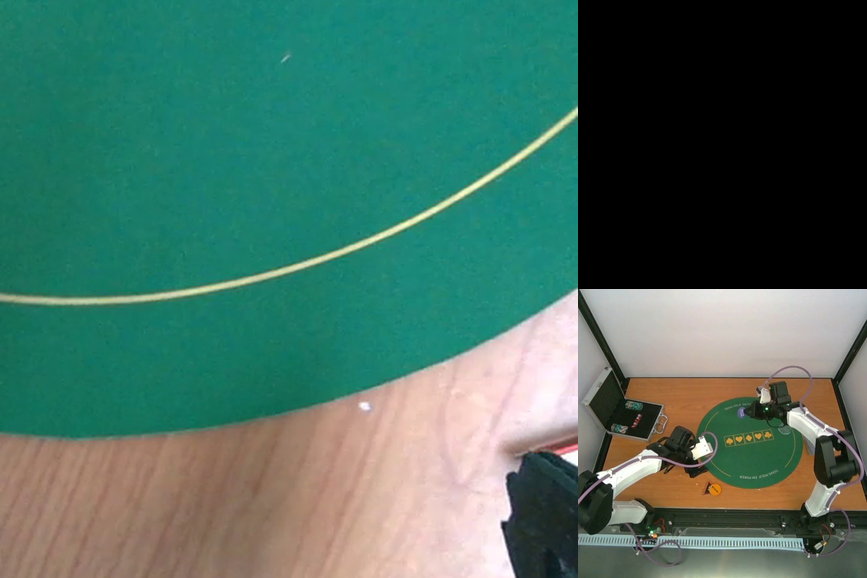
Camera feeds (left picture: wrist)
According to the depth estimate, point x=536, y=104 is 17.1 centimetres from the camera.
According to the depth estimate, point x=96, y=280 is 16.3 centimetres from the camera.
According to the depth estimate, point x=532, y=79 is 17.2 centimetres from the camera.
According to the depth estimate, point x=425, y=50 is 17.2 centimetres from the camera.
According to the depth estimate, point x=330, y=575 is 15.9 centimetres from the camera.
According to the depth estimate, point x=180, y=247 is 16.5 centimetres from the camera.
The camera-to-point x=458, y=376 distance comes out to 16.6 centimetres.
